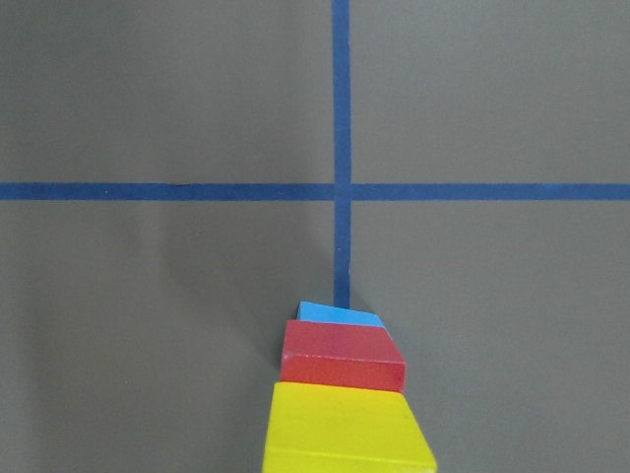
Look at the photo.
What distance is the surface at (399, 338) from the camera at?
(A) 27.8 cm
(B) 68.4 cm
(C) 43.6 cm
(A) 27.8 cm
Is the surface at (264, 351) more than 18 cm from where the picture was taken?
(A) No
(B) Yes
(B) Yes
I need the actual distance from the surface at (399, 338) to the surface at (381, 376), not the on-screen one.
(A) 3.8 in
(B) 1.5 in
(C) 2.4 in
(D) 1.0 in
(A) 3.8 in
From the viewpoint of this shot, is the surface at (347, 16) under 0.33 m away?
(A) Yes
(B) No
(A) Yes
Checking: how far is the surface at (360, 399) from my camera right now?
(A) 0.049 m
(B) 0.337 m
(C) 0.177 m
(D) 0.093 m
(C) 0.177 m
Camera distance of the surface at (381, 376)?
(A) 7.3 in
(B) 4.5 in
(A) 7.3 in
